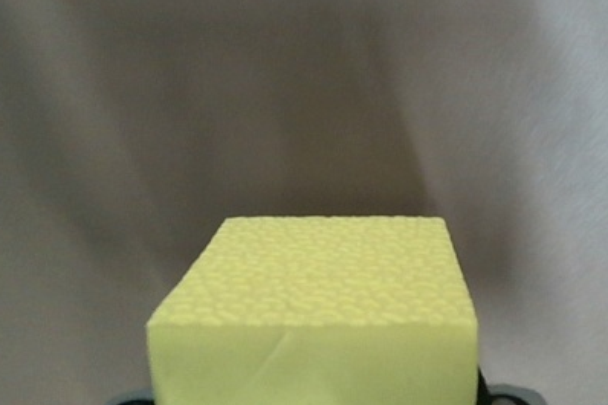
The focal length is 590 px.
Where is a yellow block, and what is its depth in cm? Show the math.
Pixel: (313, 346)
Opposite edges: (150, 357), (475, 357)
Apparent size = 475 - 150 = 325 px
Real size ≈ 5.7 cm
Depth = focal length × real size / apparent size = 590 × 5.7 / 325 = 10.3 cm
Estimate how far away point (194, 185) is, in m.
0.179
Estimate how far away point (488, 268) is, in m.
0.171
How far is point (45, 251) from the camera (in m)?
0.191
